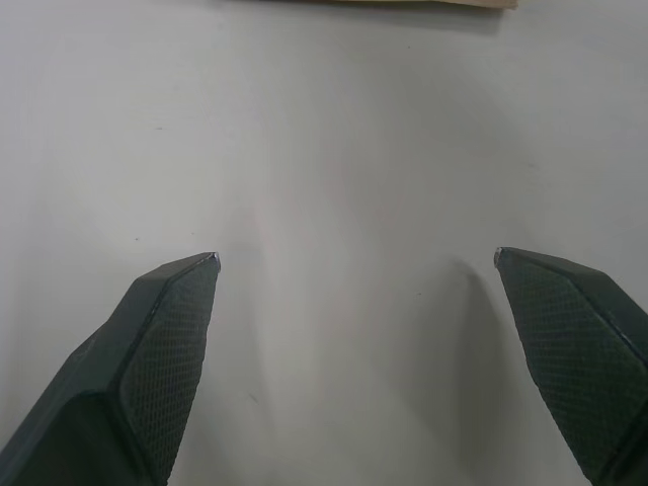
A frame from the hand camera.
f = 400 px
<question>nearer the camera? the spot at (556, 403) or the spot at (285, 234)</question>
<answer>The spot at (556, 403) is closer to the camera.</answer>
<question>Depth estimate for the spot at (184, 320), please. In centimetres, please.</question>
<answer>7.7 cm from the camera.</answer>
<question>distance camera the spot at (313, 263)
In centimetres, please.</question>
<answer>The spot at (313, 263) sits about 11.3 cm away.</answer>
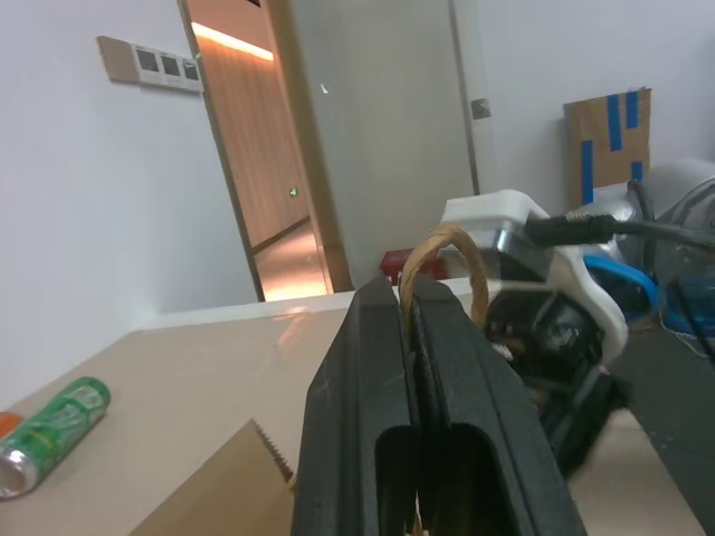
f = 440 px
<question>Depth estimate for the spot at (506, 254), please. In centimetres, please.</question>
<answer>17.4 cm from the camera.</answer>
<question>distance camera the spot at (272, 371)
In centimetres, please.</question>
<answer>The spot at (272, 371) sits about 58.1 cm away.</answer>
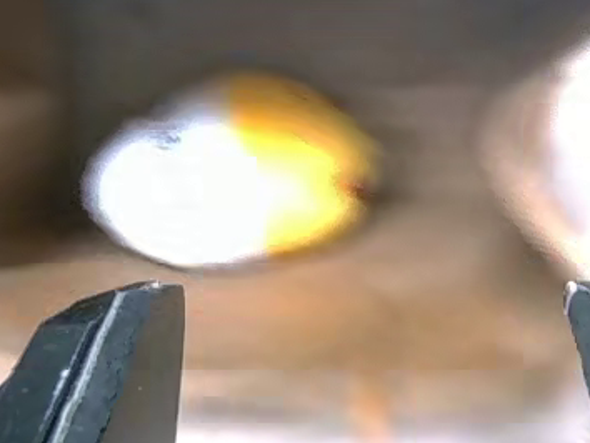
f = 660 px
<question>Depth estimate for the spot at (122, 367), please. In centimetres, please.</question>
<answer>6.9 cm from the camera.</answer>
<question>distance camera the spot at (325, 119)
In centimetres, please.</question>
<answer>The spot at (325, 119) sits about 21.5 cm away.</answer>
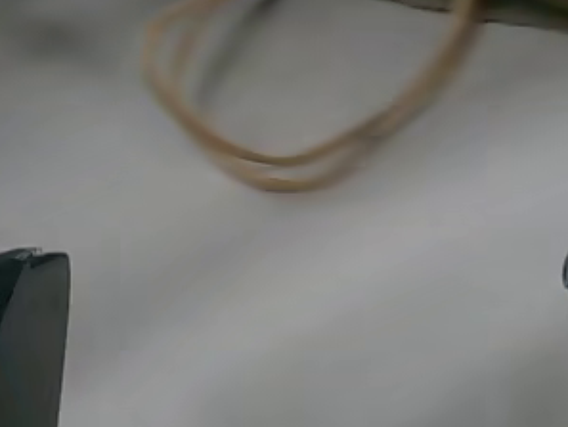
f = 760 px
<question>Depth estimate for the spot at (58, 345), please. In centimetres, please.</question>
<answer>9.0 cm from the camera.</answer>
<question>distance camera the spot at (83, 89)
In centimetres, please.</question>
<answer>The spot at (83, 89) sits about 25.9 cm away.</answer>
